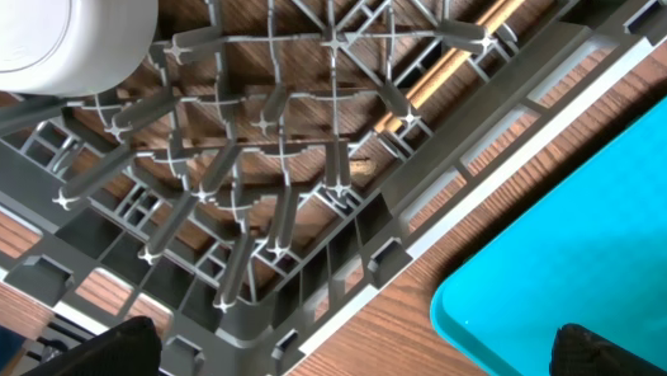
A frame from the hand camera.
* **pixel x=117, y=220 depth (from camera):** 31 cm.
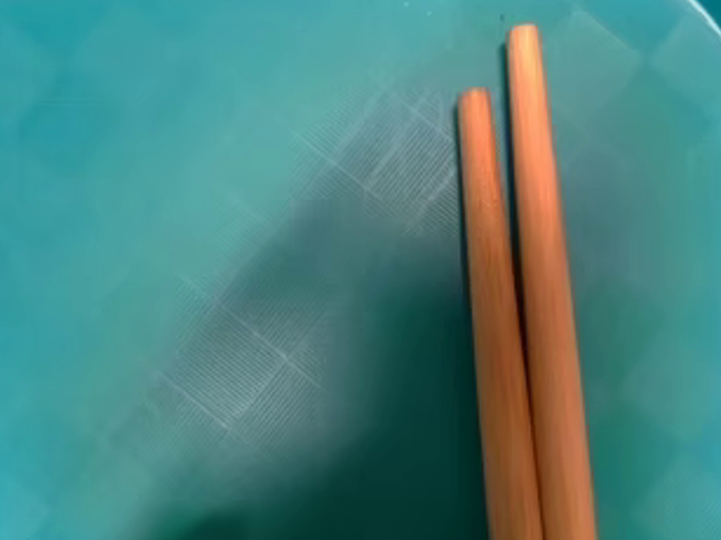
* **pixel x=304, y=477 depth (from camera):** 11 cm.
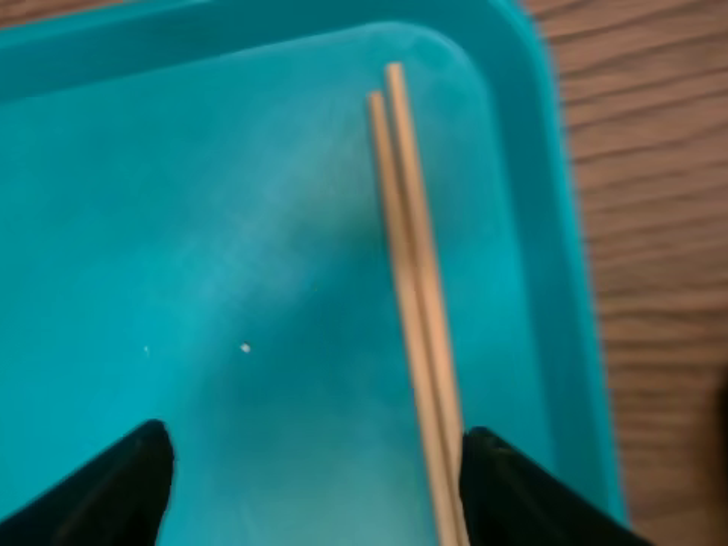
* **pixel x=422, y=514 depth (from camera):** 18 cm.
